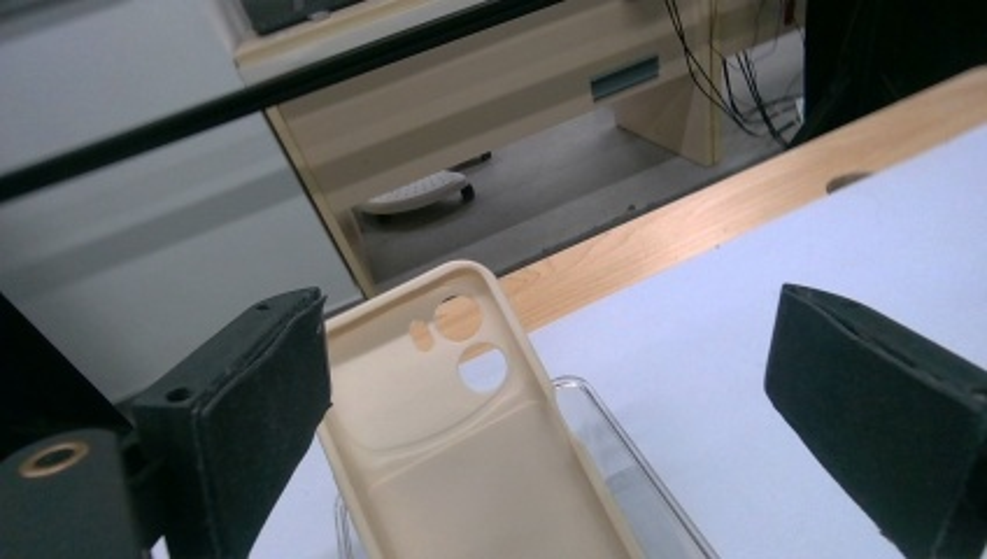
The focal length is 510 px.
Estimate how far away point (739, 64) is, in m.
1.51
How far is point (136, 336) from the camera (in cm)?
129.4
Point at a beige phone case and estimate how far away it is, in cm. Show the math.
Pixel: (450, 429)
Edges: (350, 511), (555, 401)
Span in the image = √((555 - 350)² + (511 - 401)²) = 233 px
Physical span ≈ 8.0 cm
Distance = focal length × physical span / span in the image = 510 × 8.0 / 233 = 17.5 cm
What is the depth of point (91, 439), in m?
0.06
